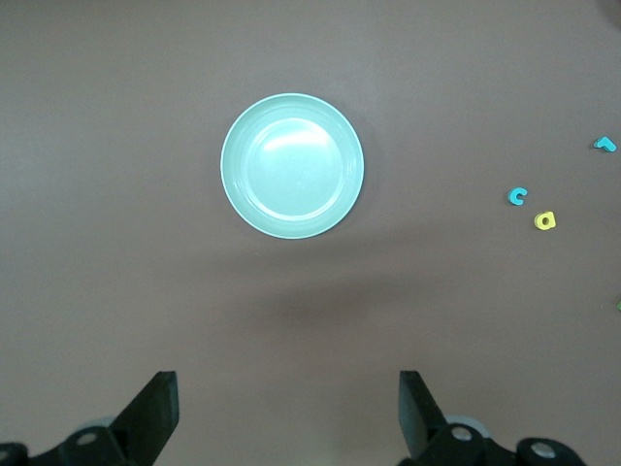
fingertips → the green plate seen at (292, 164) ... 40.6 centimeters
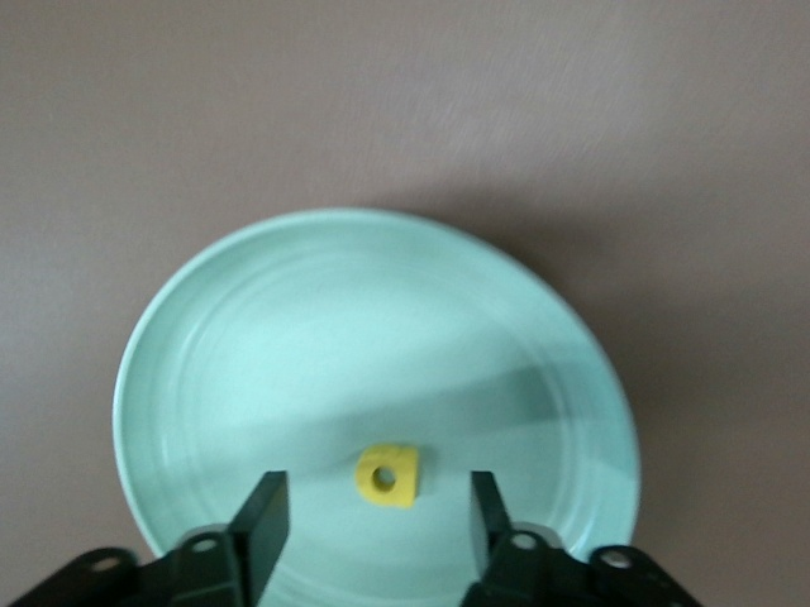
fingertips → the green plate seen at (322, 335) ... 6.2 centimeters
